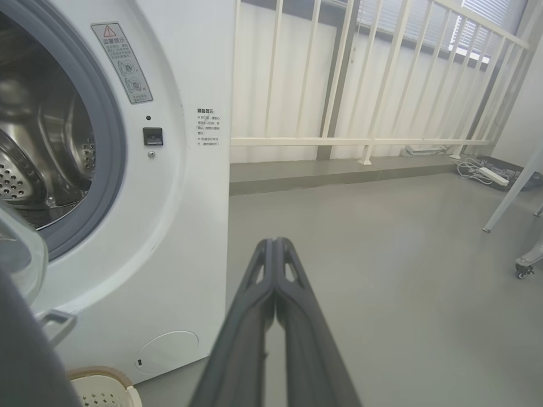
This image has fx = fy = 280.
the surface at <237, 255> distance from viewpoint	0.9 metres.
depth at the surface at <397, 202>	1.4 metres.
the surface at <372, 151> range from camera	1.7 metres.
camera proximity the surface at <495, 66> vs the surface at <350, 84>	The surface at <350, 84>.
